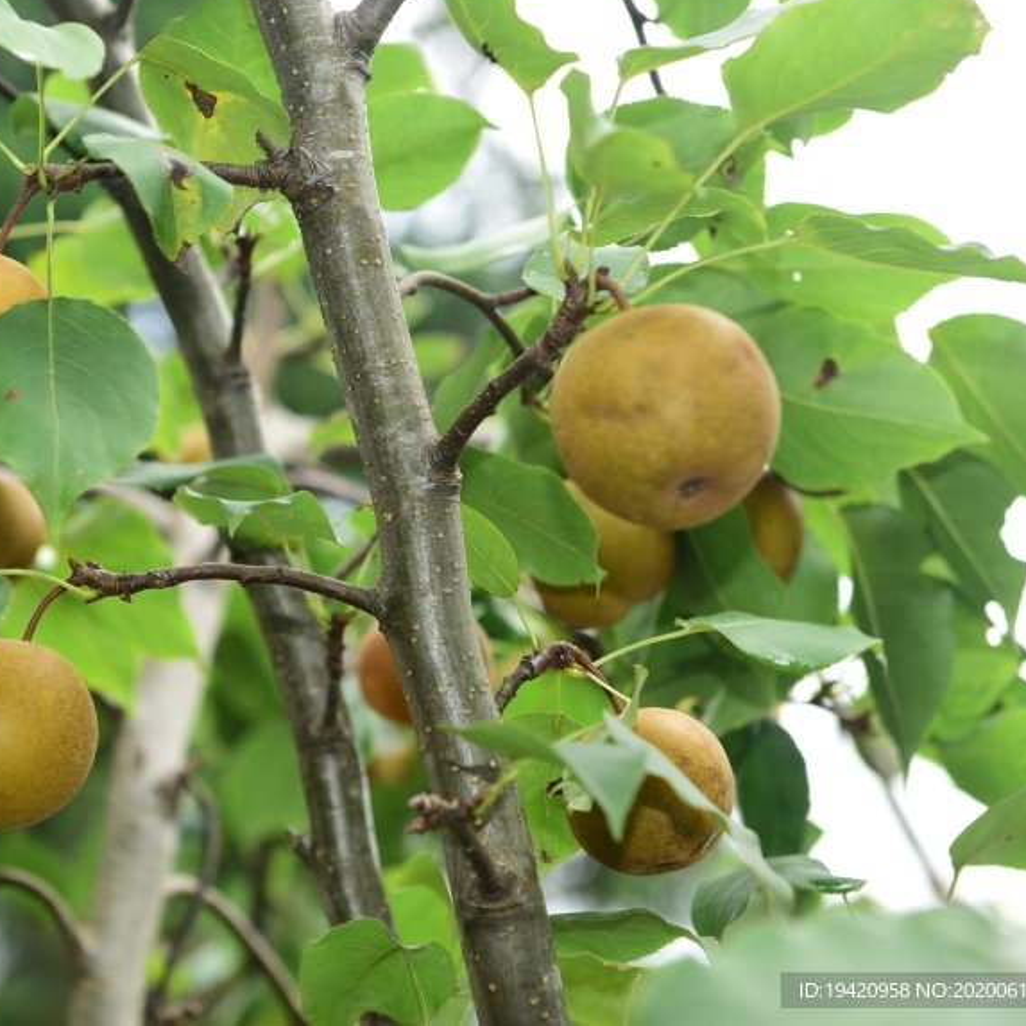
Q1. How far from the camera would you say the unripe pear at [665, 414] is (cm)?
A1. 45.2 cm

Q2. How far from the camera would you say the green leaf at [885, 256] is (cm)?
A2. 46.9 cm

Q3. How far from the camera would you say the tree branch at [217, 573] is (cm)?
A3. 42.6 cm

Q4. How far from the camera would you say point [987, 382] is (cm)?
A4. 61.8 cm

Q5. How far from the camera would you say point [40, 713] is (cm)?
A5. 47.0 cm

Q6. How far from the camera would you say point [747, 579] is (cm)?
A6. 57.6 cm

